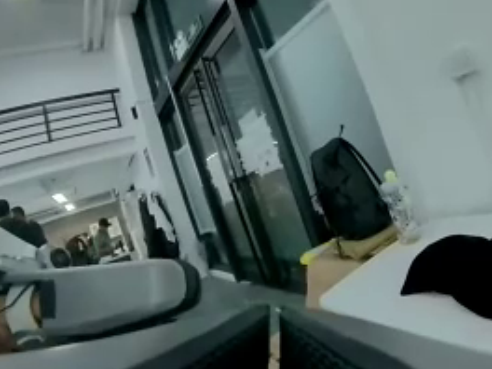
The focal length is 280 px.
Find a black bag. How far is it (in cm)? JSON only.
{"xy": [353, 207], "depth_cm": 100.2}
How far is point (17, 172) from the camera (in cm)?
353.5
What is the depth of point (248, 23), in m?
2.075
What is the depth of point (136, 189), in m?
4.580
